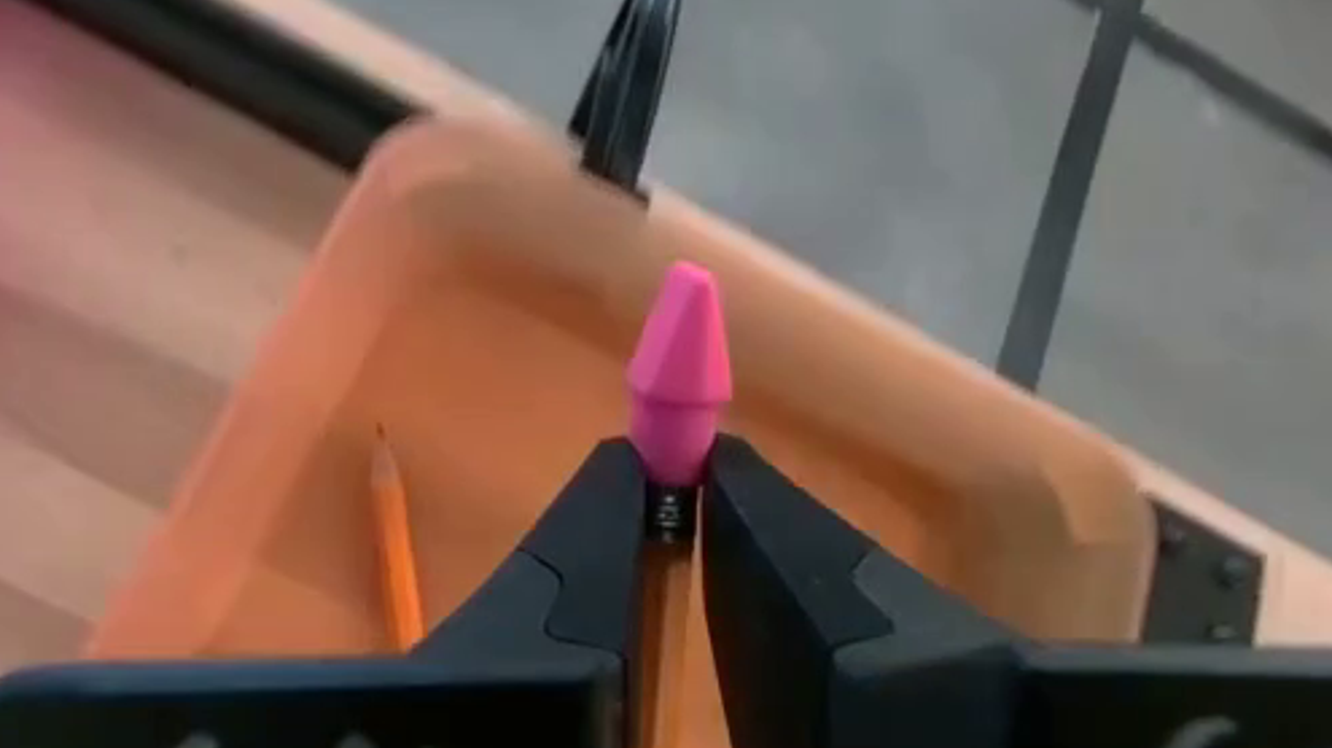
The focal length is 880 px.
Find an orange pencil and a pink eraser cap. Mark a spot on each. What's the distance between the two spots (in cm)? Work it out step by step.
Orange pencil: at (402, 595), depth ≈ 20.8 cm
Pink eraser cap: at (676, 375), depth ≈ 10.4 cm
Gap in the image plane ≈ 8.1 cm
Depth gap = 20.8 - 10.4 = 10.4 cm
Total distance = √(gap in the image plane² + depth gap²) = √(8.1² + 10.4²) = 13.2 cm
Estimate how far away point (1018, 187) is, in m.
1.48
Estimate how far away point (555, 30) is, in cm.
131.0
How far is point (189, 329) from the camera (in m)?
0.22
